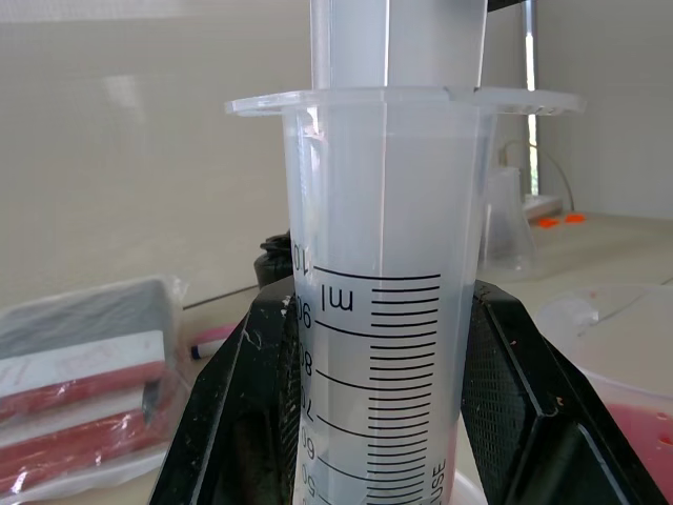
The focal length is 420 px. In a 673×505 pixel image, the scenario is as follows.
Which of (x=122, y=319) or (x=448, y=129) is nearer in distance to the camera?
(x=448, y=129)

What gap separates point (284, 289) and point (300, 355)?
14 mm

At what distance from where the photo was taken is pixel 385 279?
71 mm

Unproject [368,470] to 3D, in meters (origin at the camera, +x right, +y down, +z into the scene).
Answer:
(0.006, 0.044, 0.083)

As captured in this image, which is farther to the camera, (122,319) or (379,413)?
(122,319)

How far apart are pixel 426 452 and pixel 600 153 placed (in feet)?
2.946

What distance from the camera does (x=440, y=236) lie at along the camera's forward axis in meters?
0.070

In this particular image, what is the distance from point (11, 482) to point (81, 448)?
0.040 metres

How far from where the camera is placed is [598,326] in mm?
361

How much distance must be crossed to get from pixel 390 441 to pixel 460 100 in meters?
0.063

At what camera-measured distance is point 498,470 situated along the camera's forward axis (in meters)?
0.066

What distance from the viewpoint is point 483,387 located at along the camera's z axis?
0.239 ft

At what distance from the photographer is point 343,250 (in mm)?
71

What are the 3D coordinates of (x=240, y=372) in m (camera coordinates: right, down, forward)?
(-0.015, 0.018, 0.062)

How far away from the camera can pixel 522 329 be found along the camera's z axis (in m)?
0.069

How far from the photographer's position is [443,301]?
73 millimetres

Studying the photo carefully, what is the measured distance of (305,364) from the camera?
0.083 meters

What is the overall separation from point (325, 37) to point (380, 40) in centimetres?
1.1

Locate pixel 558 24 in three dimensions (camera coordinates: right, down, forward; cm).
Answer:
(42.3, -44.0, 78.3)

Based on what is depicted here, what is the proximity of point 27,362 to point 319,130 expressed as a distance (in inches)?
14.09
